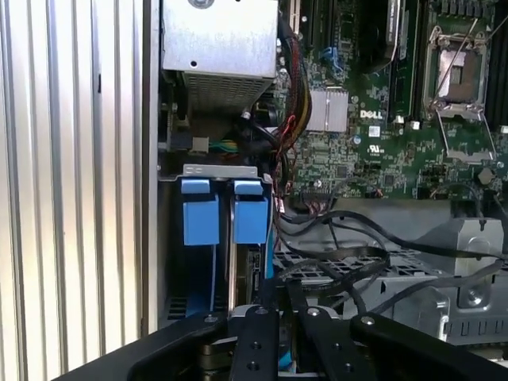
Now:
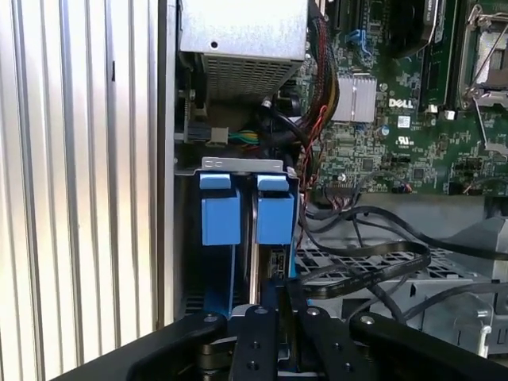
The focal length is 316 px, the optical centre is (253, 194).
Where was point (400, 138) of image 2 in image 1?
[371, 146]
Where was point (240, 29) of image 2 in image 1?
[217, 50]
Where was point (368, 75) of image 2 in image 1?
[340, 89]
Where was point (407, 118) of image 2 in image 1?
[377, 128]
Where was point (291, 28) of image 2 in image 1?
[262, 49]
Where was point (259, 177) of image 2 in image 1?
[235, 182]
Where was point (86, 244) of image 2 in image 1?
[71, 250]
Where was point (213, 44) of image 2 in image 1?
[192, 63]
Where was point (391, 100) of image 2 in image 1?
[362, 111]
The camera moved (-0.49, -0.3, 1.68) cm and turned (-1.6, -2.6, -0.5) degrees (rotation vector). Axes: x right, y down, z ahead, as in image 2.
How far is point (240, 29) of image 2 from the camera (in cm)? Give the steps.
In image 1: (217, 50)
Lens distortion: small
With the camera's turn undone = (217, 50) rotated by (1.6, 2.6, 0.5) degrees = (232, 40)
Parallax in y = 40 - 29 = 11 px
Pixels from centre = 40 - 194 = -154 px
Depth = (focal length * move down - pixels from centre * move ahead) / parallax = (316 * (-0.3) - (-154) * 1.68) / 11 = (-94.8 - (-258.72)) / 11 = 163.92 / 11 = 14.9 cm
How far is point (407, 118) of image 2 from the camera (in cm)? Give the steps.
In image 1: (377, 128)
Lens distortion: small
With the camera's turn undone = (377, 128) rotated by (1.6, 2.6, 0.5) degrees = (395, 119)
Parallax in x = 395 - 407 = -12 px
Pixels from centre = 395 - 253 = 142 px
Depth = (focal length * move right - pixels from centre * move ahead) / parallax = (316 * (-0.49) - 142 * 1.68) / (-12) = (-154.84 - 238.56) / (-12) = -393.4 / (-12) = 32.8 cm
